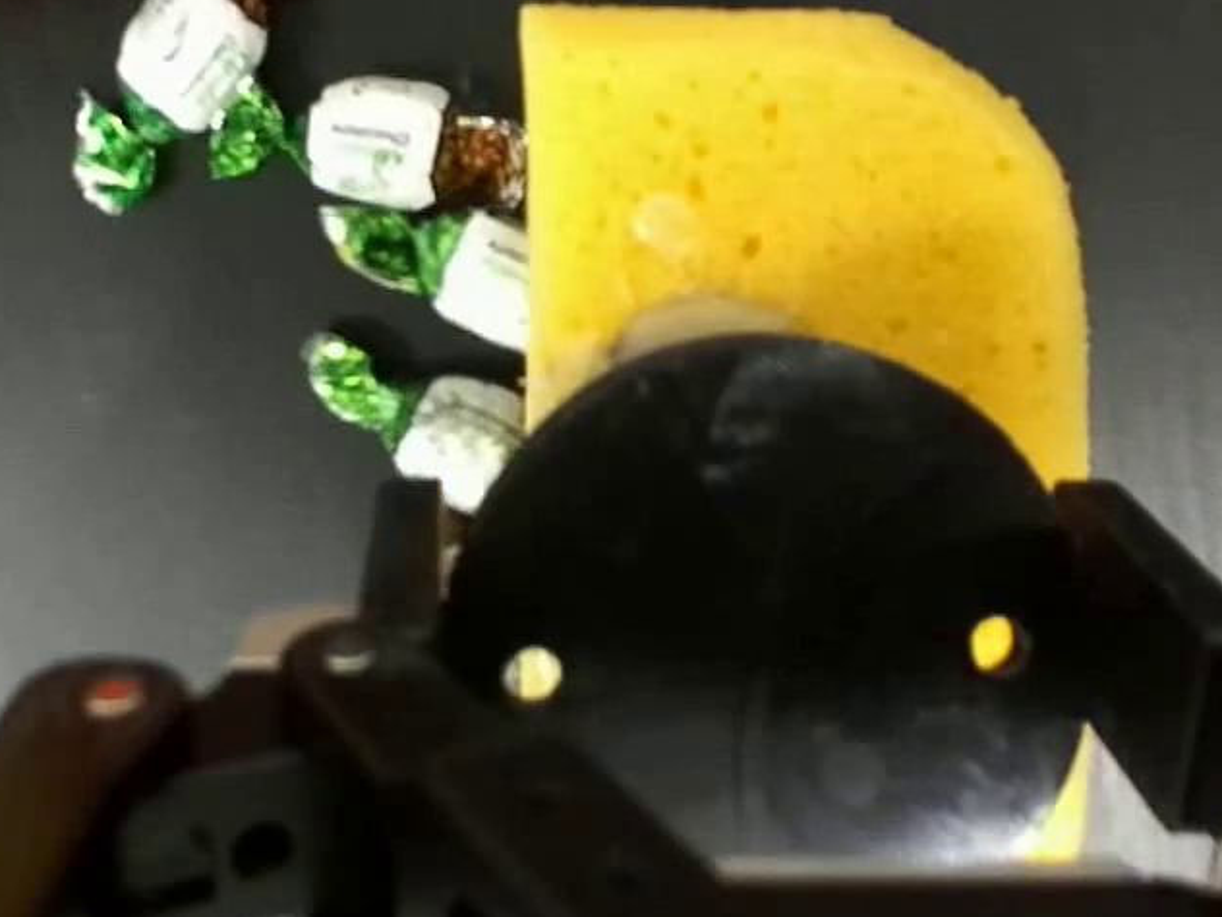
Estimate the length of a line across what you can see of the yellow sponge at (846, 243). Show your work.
Real size ≈ 6.5 cm
Opposite edges: (530, 237), (1077, 249)
Size in the image = √((1077 - 530)² + (249 - 237)²) = 547 px
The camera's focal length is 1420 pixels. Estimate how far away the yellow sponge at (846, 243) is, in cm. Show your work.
Depth = focal length · real size / size in the image = 1420 · 6.5 / 547 = 16.9 cm
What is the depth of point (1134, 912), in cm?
9.3
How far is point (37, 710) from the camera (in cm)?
11.0
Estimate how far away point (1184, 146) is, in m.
0.234
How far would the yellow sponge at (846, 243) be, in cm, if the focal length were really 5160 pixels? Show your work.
Depth = focal length · real size / size in the image = 5160 · 6.5 / 547 = 61.3 cm
